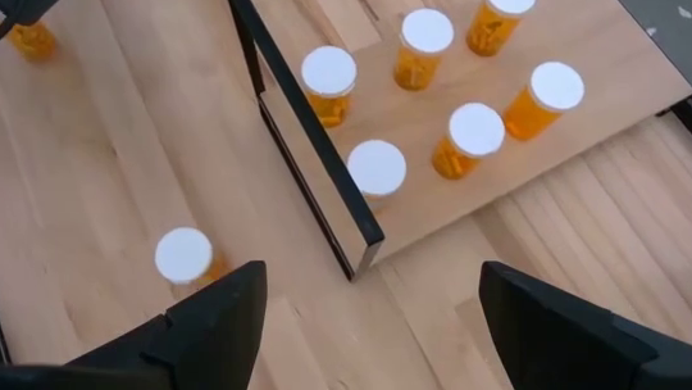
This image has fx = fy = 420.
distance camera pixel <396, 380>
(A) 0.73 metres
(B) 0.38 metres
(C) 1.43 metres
B
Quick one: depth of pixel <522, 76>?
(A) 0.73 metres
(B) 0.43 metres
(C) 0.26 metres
B
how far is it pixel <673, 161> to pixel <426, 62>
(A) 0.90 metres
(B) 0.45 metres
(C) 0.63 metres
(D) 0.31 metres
D
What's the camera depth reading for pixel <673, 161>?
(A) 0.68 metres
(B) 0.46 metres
B
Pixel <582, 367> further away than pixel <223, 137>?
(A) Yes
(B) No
B
